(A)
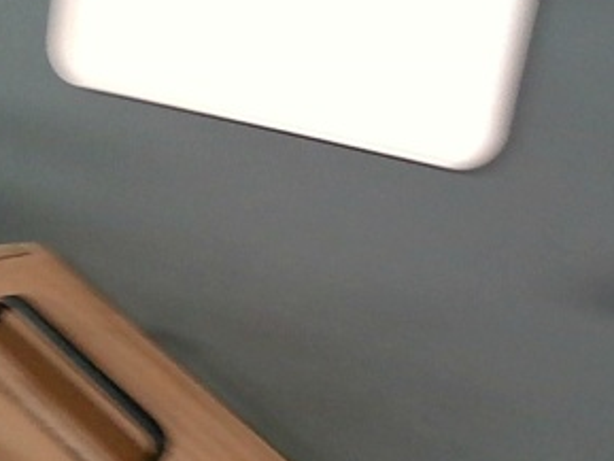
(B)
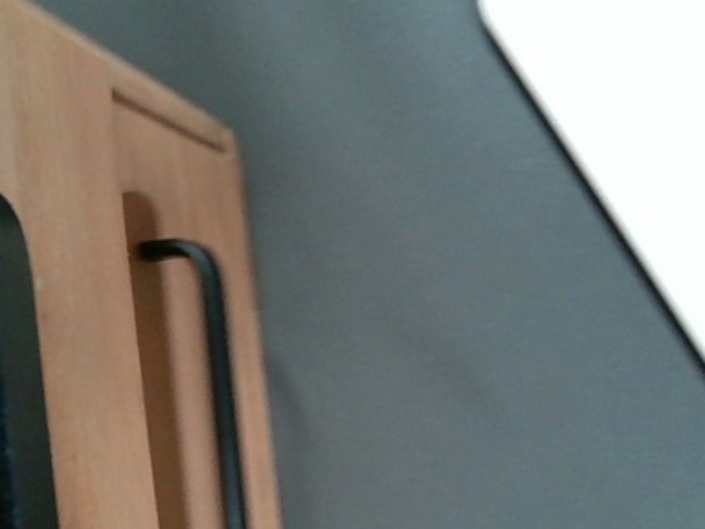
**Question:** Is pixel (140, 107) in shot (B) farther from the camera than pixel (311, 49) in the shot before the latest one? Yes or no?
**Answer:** no

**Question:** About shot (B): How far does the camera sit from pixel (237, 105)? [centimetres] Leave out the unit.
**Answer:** 41.7

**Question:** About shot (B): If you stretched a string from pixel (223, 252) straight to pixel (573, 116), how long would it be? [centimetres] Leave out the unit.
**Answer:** 18.7

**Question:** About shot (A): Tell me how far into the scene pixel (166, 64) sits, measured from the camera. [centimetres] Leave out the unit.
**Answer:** 66.4

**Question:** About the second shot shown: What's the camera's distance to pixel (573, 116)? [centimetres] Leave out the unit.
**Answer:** 36.8

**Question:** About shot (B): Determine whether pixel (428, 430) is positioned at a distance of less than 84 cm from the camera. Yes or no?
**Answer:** yes

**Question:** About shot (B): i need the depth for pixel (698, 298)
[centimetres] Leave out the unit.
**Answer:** 35.2

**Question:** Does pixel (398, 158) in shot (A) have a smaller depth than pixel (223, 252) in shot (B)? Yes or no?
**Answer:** no

